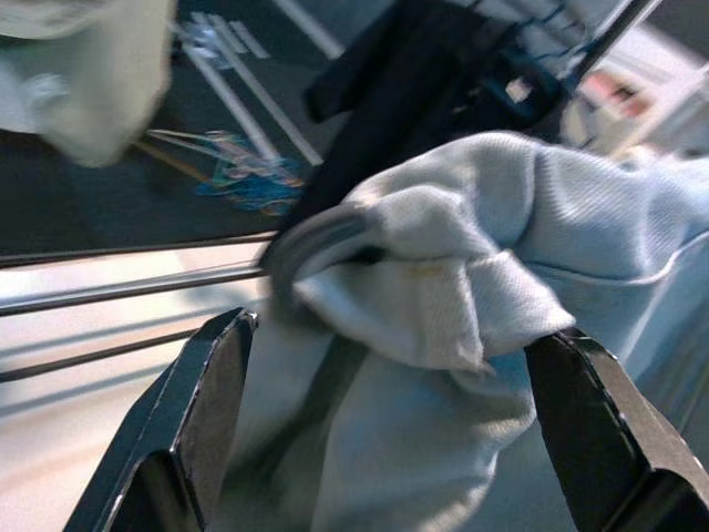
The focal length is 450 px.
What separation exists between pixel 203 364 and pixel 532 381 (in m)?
0.07

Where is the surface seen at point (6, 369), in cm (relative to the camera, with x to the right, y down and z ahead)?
(-60.6, 18.6, 77.1)

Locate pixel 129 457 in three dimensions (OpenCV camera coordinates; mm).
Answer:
(-33, 28, 65)

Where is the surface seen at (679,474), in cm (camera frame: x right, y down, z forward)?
(4.6, 3.0, 6.4)

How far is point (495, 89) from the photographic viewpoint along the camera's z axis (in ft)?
2.37

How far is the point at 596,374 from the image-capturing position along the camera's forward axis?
0.264 ft

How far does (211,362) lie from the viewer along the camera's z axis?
0.08m

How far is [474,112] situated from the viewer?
2.417ft

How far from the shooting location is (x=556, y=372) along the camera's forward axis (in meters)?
0.09

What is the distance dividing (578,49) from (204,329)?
89.0 cm

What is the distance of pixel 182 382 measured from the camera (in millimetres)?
78

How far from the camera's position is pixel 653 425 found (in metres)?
0.07

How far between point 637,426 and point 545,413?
1.02 inches

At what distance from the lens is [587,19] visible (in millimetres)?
773

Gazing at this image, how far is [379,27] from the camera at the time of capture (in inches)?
27.94

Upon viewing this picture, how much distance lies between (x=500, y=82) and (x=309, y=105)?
1.042 ft
